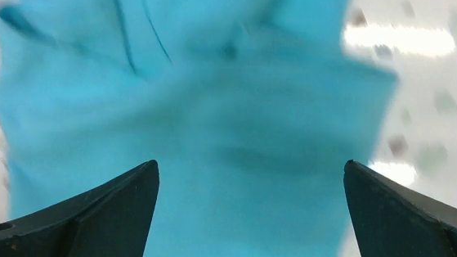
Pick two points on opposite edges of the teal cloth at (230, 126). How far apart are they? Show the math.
Actual span ≈ 25.4 cm
Opposite edges: (2, 126), (378, 126)
Span in the image = 378 - 2 = 376 px
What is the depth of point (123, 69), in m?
0.203
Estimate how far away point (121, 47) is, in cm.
19.9
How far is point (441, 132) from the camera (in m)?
0.193
